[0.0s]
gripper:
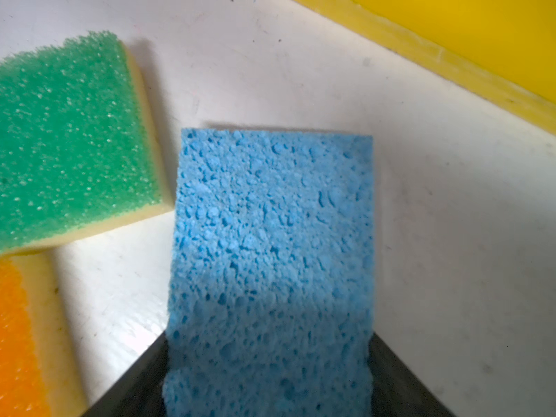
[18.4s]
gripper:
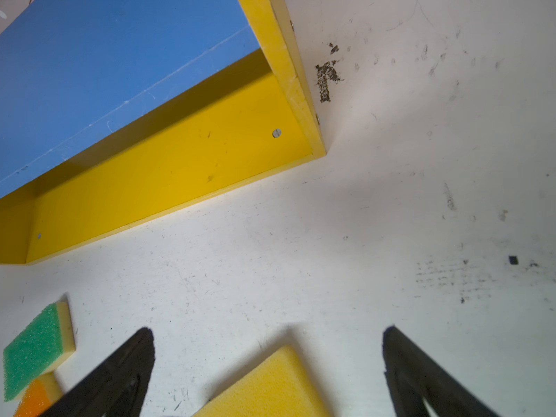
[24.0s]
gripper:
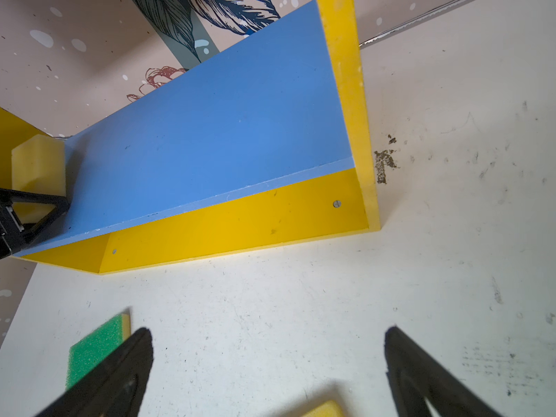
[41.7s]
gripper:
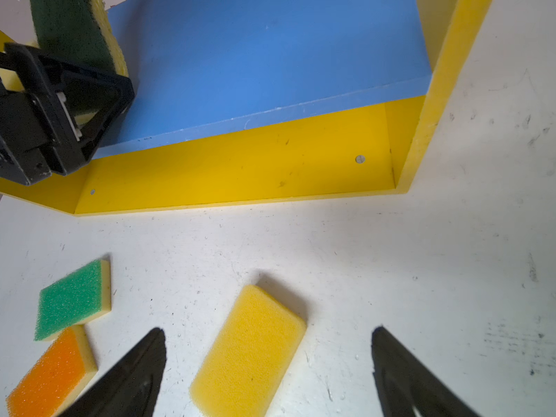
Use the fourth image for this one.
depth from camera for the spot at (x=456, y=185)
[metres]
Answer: 0.232 metres
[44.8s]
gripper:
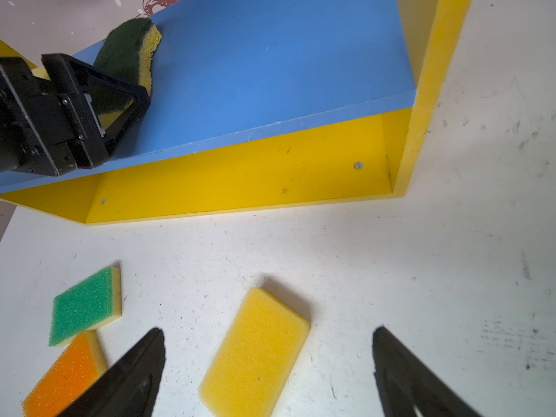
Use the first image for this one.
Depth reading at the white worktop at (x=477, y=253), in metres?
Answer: 0.105 metres
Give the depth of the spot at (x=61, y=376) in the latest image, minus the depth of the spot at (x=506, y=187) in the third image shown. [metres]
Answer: 0.058 metres
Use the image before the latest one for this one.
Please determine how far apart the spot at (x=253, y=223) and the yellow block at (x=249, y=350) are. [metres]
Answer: 0.125 metres
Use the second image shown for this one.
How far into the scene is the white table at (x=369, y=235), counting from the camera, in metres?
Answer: 0.204 metres
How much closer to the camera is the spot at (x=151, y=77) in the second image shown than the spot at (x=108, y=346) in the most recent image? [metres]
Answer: 0.193 metres
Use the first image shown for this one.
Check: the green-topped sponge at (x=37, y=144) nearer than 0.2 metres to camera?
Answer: yep
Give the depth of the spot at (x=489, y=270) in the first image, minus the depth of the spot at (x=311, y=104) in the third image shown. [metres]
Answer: -0.087 metres
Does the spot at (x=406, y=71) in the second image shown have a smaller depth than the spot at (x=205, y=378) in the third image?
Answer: yep
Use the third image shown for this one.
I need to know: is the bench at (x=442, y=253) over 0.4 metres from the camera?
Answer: nope
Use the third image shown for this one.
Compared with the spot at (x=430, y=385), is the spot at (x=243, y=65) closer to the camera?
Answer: nope
